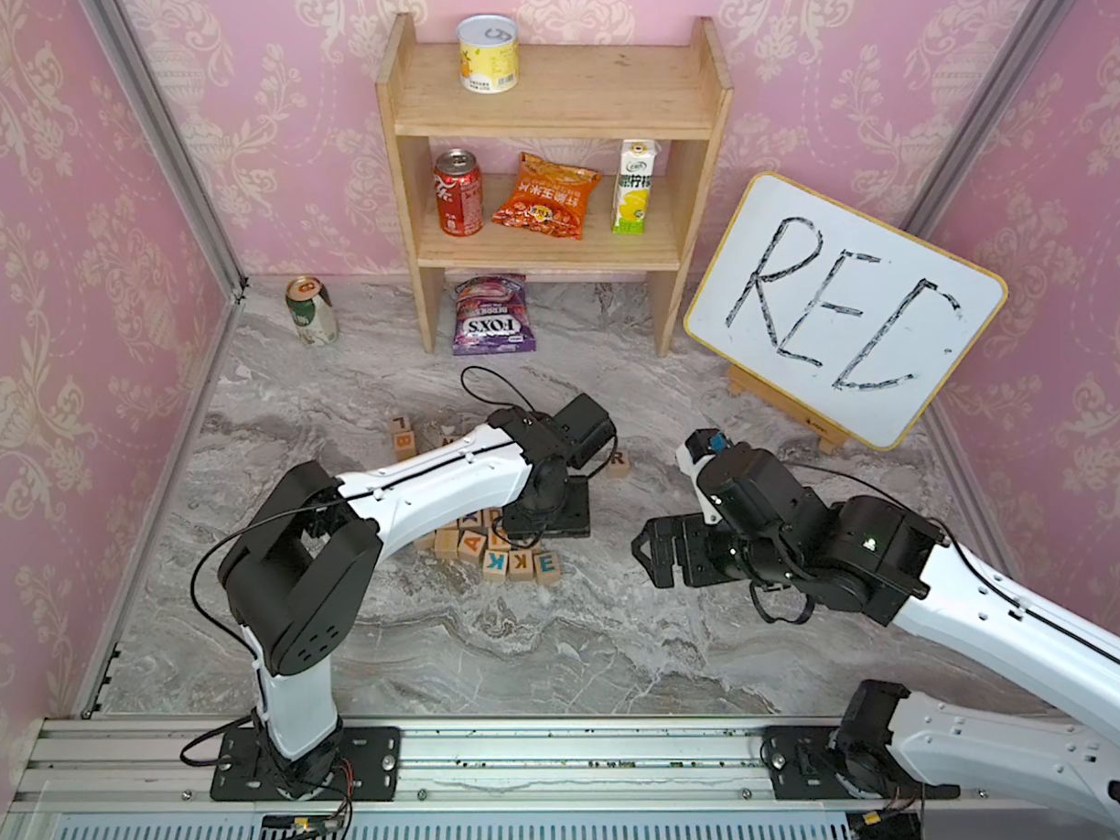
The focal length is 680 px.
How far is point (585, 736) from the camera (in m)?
0.788
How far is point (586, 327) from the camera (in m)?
1.168
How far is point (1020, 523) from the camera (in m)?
0.943
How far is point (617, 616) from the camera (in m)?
0.859
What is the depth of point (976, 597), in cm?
46.9
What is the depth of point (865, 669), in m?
0.816
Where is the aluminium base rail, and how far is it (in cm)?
(793, 783), 73.8 cm
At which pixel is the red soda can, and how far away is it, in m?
(458, 177), 0.912 m
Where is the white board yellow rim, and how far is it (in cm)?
(840, 324), 93.7 cm
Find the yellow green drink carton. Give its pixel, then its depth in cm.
(638, 159), 89.5 cm
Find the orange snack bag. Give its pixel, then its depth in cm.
(550, 197), 98.7 cm
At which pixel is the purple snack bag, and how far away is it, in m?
(492, 315), 1.128 m
